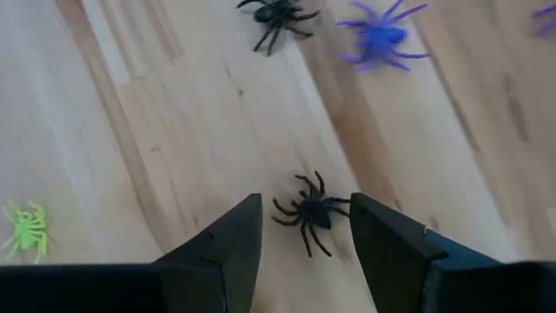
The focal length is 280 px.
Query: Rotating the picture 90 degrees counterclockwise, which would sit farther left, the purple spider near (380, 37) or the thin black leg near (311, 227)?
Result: the purple spider
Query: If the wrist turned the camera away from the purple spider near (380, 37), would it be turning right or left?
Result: left
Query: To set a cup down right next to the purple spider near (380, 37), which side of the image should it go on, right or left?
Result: right
